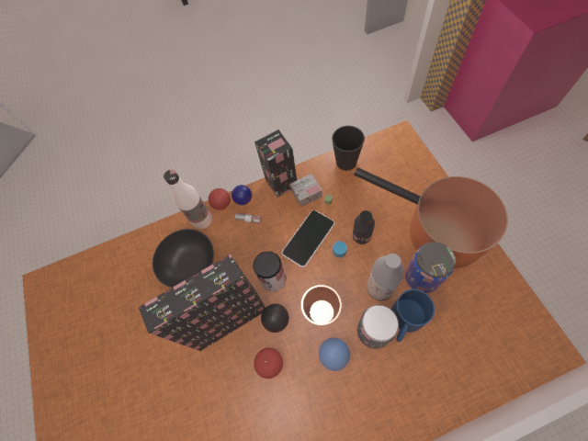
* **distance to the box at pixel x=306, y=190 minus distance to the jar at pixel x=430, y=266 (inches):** 9
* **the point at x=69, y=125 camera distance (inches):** 83
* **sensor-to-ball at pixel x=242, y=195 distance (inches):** 39
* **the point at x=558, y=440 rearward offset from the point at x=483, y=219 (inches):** 13
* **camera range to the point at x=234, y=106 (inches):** 82
